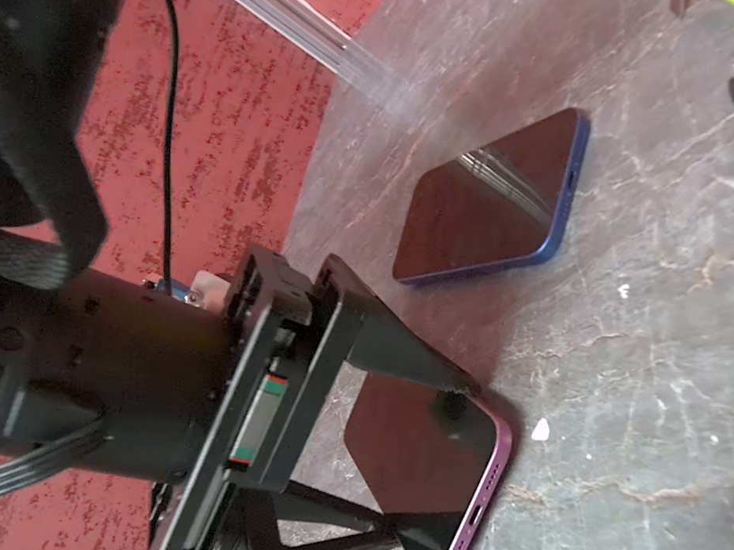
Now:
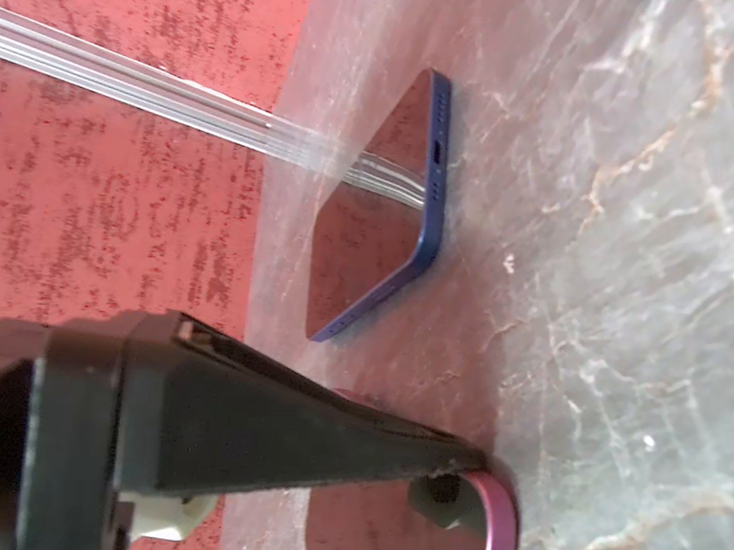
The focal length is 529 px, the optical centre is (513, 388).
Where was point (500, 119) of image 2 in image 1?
[635, 179]
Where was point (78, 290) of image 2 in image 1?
[135, 155]
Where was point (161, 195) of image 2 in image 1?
[229, 85]
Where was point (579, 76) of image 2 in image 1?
[712, 182]
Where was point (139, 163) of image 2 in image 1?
[214, 47]
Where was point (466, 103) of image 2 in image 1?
[603, 150]
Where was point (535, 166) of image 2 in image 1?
[660, 229]
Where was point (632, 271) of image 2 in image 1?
[724, 331]
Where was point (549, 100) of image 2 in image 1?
[682, 186]
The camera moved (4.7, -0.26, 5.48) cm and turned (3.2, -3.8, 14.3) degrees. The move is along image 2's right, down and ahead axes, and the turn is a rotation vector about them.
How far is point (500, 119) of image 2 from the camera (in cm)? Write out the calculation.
Match in image 1: (635, 179)
Lens distortion: small, but non-square pixels can throw off triangulation
Depth ~ 15.7 cm
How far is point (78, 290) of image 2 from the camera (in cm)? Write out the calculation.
Match in image 1: (135, 155)
Lens distortion: small, but non-square pixels can throw off triangulation
Depth ~ 56.7 cm
